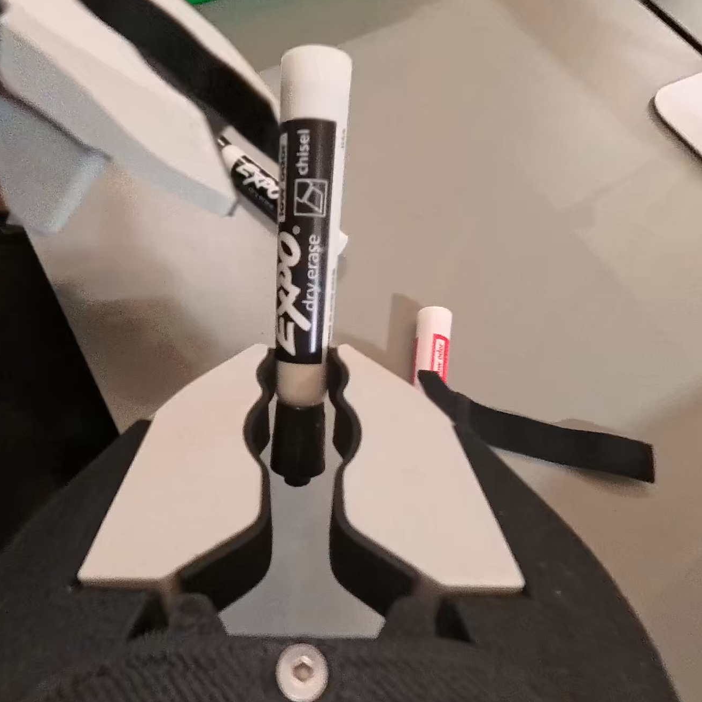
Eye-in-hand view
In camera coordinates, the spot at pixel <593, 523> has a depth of 23.2 cm.
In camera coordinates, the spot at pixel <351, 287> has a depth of 25.9 cm.
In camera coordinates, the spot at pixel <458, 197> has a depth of 30.9 cm.
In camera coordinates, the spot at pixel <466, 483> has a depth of 8.3 cm.
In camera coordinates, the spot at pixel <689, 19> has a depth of 47.7 cm.
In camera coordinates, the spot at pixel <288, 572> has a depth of 18.6 cm.
